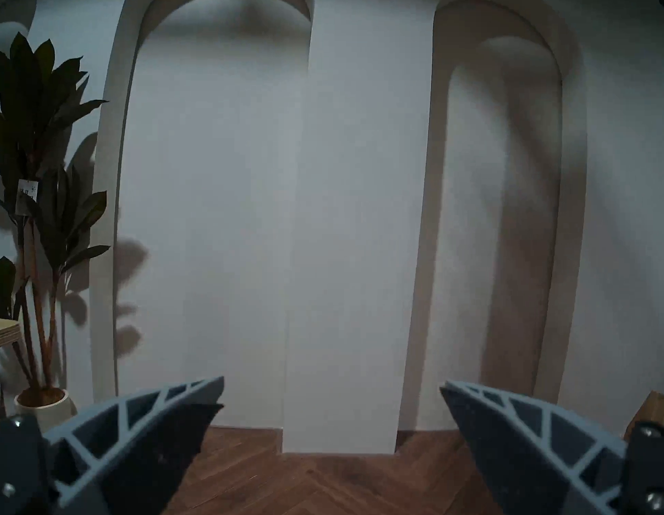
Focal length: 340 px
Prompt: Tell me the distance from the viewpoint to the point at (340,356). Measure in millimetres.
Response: 1308

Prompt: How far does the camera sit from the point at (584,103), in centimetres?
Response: 141.7

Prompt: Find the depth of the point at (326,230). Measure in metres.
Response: 1.298

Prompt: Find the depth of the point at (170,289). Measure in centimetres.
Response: 143.2

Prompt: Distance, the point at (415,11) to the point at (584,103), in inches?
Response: 35.2

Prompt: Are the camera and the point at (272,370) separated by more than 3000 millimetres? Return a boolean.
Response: False

